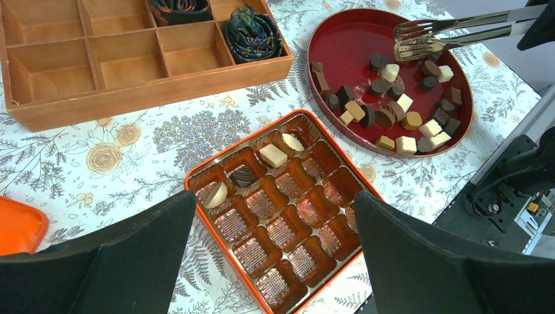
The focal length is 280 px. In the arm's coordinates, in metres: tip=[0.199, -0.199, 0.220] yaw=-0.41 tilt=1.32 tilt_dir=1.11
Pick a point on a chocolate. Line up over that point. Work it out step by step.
Chocolate: pixel (378, 88)
Where the gripper would land: (243, 247)
Offset right in the picture ≈ 0.204 m
Offset up in the picture ≈ 0.253 m
Picture right, in the arm's axes = (cos(yaw), sin(yaw)) = (cos(-0.41), sin(-0.41)) = (0.917, -0.399)
Picture up, in the arm's axes = (-sin(yaw), cos(yaw)) = (0.399, 0.917)
Move = offset right × picture right + offset up × picture up = 0.204 × (0.917, -0.399) + 0.253 × (0.399, 0.917) = (0.288, 0.151) m
Goal = tip + move = (0.199, -0.199) + (0.288, 0.151) = (0.487, -0.048) m
Distance to move = √(0.288² + 0.151²) = 0.325 m
Already lined up (within 0.02 m)? 0.325 ≥ 0.02, so no
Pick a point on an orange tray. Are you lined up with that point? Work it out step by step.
Orange tray: pixel (282, 225)
Where the gripper would land: (243, 247)
Offset right in the picture ≈ 0.046 m
Offset up in the picture ≈ 0.028 m
Picture right, in the arm's axes = (cos(yaw), sin(yaw)) = (cos(-0.41), sin(-0.41)) = (0.917, -0.399)
Picture up, in the arm's axes = (-sin(yaw), cos(yaw)) = (0.399, 0.917)
Move = offset right × picture right + offset up × picture up = 0.046 × (0.917, -0.399) + 0.028 × (0.399, 0.917) = (0.053, 0.007) m
Goal = tip + move = (0.199, -0.199) + (0.053, 0.007) = (0.252, -0.192) m
Distance to move = √(0.053² + 0.007²) = 0.053 m
Lined up (within 0.02 m)? 0.053 ≥ 0.02, so no
